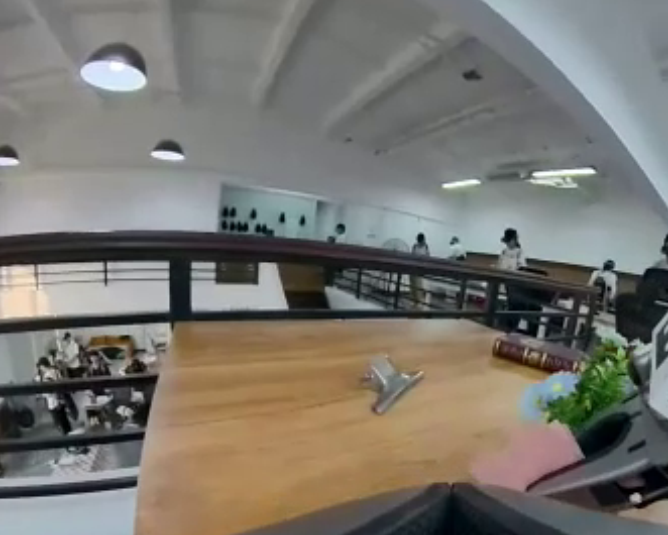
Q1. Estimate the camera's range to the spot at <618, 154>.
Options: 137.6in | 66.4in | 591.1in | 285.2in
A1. 66.4in

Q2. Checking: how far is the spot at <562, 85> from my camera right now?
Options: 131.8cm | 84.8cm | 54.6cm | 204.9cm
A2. 131.8cm

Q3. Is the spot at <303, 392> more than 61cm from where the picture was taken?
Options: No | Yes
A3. No

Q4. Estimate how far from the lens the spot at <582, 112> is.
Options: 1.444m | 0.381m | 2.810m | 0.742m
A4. 1.444m

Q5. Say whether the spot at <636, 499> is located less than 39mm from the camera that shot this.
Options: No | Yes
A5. No

